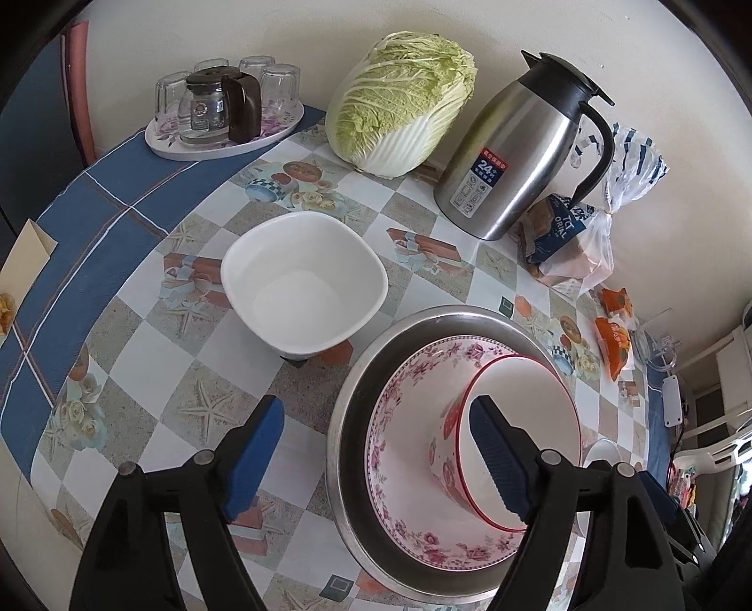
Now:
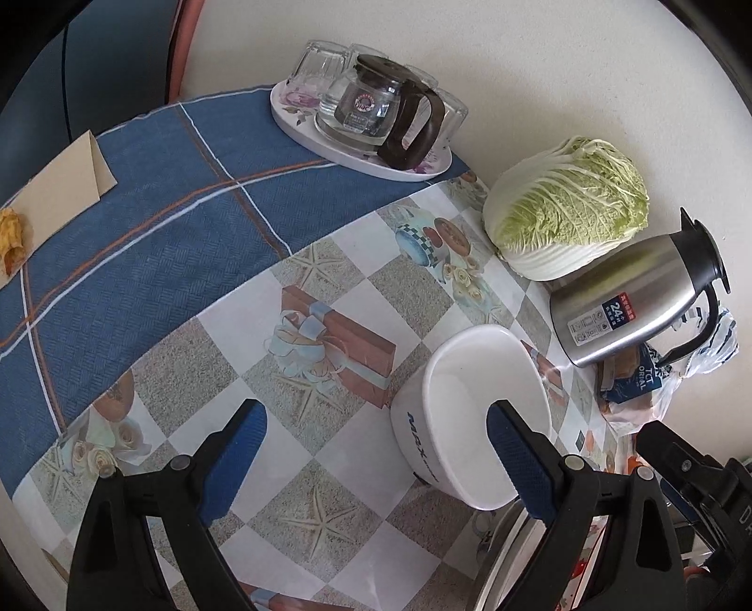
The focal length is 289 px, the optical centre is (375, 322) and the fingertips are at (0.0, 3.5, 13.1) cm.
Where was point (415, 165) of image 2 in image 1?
[258, 133]
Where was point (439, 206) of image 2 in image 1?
[289, 154]
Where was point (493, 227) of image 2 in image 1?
[335, 149]
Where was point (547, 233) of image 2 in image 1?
[372, 129]
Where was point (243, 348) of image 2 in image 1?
[144, 302]
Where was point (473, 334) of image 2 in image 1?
[267, 225]
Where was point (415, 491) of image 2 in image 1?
[285, 372]
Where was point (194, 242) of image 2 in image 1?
[109, 254]
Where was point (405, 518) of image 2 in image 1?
[281, 397]
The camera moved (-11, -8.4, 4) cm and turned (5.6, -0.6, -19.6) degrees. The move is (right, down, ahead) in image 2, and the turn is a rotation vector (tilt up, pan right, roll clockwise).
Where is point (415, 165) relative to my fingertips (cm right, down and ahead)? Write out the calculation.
In image 1: (258, 133)
Lens distortion: too large to triangulate
Estimated depth ≈ 28.6 cm
Right of the camera ≈ 4.5 cm
Down from the camera ≈ -17.5 cm
Offset = (right, down, depth) - fingertips = (4.5, -17.5, 28.6) - (0.0, 3.5, 13.1) = (4.5, -21.0, 15.5) cm
Between the fingers? no
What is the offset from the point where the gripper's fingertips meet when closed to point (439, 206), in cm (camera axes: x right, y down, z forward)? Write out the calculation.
In image 1: (289, 154)
Lens distortion: too large to triangulate
Estimated depth ≈ 31.5 cm
Right of the camera ≈ 7.6 cm
Down from the camera ≈ -13.7 cm
Offset = (right, down, depth) - fingertips = (7.6, -13.7, 31.5) - (0.0, 3.5, 13.1) = (7.6, -17.2, 18.4) cm
Between the fingers? no
